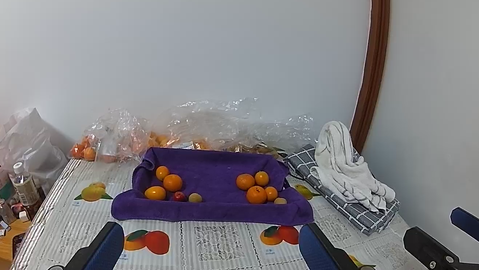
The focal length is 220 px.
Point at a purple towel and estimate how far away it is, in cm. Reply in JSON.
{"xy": [212, 211], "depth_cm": 40.4}
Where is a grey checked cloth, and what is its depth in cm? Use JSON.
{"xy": [368, 218], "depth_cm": 40.3}
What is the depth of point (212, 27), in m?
0.542
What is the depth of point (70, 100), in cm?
58.2
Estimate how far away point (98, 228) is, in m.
0.356
